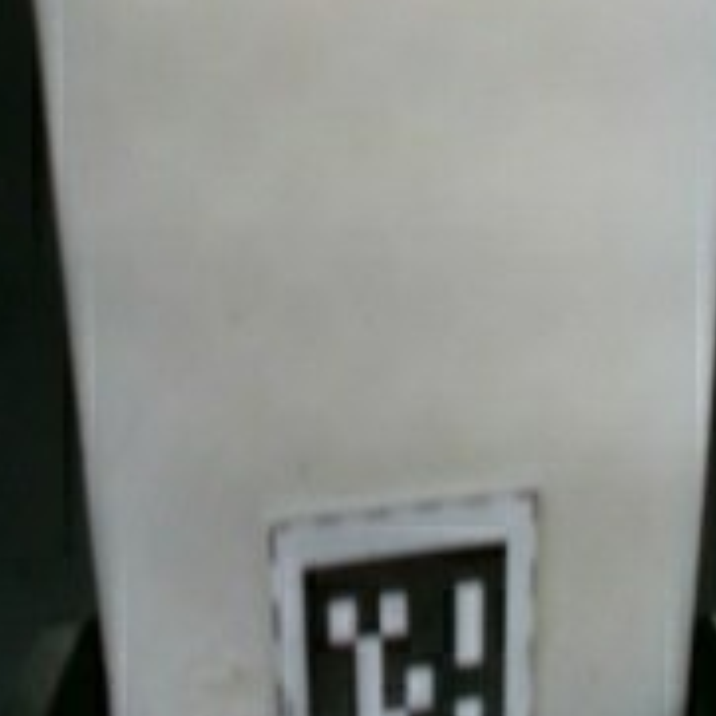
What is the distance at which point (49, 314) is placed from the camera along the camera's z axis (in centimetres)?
21.5

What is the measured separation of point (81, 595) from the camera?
23.5cm

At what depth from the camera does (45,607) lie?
235 mm

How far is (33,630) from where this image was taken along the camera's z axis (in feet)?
0.77

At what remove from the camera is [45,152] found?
205 mm

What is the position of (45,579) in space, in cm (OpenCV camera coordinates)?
(-11.6, 4.6, 23.3)

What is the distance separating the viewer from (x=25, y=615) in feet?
0.77

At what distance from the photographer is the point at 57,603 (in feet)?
0.77

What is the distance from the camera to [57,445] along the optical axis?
22.4cm

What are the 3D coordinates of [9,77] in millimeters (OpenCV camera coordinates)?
(-112, -51, 200)

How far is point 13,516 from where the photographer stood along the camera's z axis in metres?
0.23
